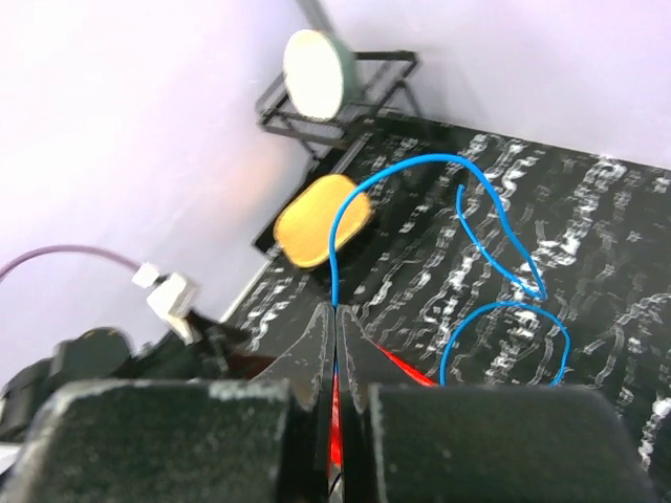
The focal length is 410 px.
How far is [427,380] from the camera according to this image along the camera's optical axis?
0.638m

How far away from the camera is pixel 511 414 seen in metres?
0.033

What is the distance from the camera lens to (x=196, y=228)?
851 millimetres

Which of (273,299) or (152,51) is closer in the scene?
(152,51)

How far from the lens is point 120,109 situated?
670 millimetres

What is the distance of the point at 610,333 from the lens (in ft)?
1.847

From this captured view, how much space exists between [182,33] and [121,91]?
5.67 inches

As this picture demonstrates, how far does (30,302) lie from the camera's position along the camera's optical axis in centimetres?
70.0

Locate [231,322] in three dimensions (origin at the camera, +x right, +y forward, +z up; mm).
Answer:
(-238, 900, -145)

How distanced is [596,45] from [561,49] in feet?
0.151

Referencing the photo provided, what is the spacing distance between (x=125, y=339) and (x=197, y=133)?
1.572ft

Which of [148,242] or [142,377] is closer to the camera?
[142,377]

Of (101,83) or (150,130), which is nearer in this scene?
(101,83)

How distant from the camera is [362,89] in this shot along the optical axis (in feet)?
2.546

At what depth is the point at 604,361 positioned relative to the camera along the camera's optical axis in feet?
1.808

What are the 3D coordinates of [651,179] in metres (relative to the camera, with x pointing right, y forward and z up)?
(0.491, 0.639, 0.120)

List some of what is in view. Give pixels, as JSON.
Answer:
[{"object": "blue cable", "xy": [334, 272]}]

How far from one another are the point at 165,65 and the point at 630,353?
0.832m
